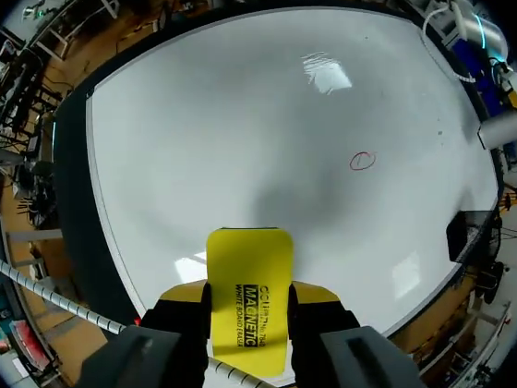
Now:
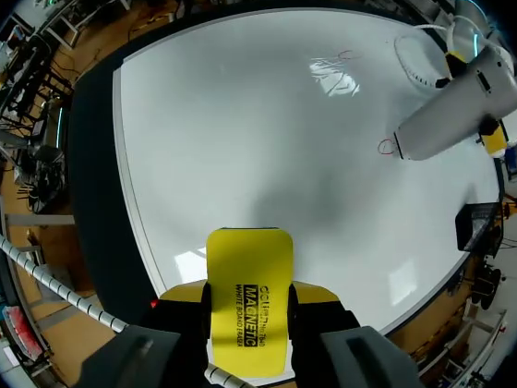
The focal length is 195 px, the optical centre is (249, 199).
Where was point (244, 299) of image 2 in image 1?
moved
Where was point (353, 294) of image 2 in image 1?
hidden
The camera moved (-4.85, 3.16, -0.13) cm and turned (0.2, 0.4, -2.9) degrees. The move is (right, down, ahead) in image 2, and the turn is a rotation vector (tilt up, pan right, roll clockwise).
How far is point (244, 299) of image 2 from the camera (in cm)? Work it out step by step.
Match in image 1: it moved, so can't triangulate
Estimated depth ~ 9.2 cm
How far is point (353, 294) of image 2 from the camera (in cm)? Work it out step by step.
Match in image 1: hidden, so can't triangulate
Estimated depth ~ 19.8 cm
